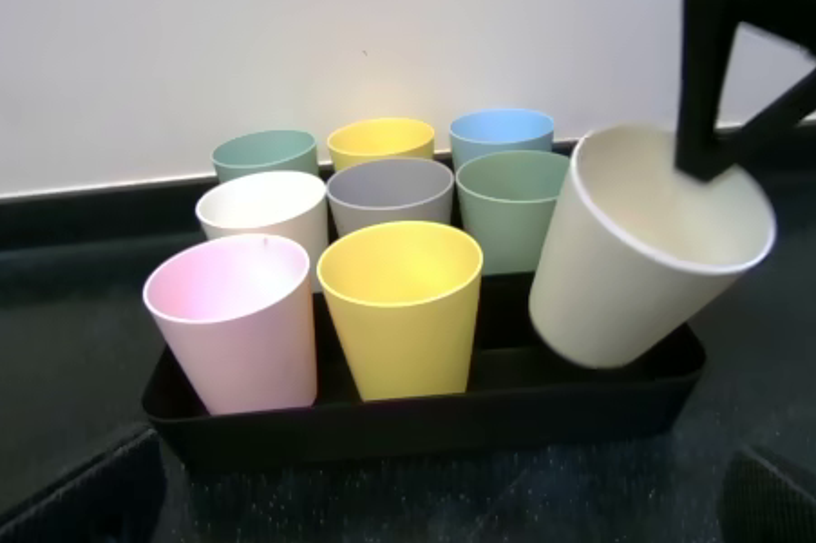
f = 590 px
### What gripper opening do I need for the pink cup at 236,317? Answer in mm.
Looks like 67 mm.

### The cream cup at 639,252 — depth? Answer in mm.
Somewhere near 184 mm.

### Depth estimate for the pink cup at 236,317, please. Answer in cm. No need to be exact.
25 cm from the camera.

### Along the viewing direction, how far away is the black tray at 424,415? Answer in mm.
It's 264 mm away.

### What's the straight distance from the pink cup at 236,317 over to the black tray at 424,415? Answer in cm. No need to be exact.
About 9 cm, straight-line.

